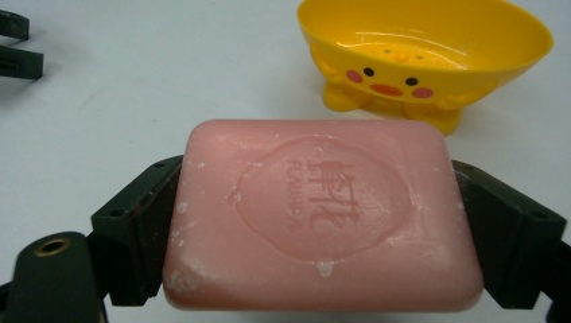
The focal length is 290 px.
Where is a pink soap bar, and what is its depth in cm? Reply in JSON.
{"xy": [319, 225], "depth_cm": 6.8}
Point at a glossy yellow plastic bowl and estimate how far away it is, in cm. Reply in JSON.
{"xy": [423, 54], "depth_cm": 18.1}
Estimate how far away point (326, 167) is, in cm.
7.5
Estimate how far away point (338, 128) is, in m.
0.081
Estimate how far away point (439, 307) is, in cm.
6.4
